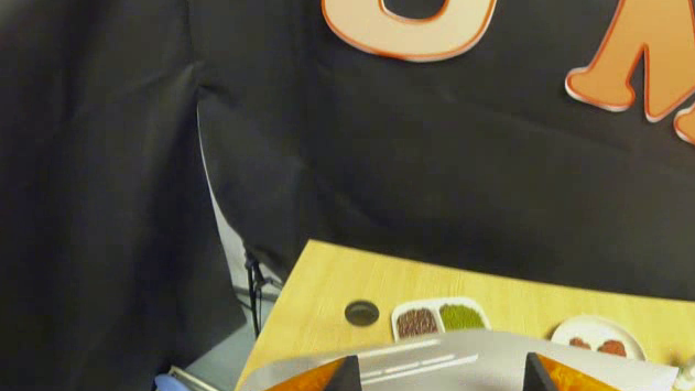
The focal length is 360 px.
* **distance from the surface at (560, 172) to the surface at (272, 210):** 668 mm
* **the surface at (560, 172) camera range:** 521 mm
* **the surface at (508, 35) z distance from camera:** 430 mm
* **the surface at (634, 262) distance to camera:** 550 mm
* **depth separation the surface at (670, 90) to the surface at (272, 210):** 538 mm
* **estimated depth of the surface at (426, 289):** 593 mm
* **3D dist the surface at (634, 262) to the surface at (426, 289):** 467 mm
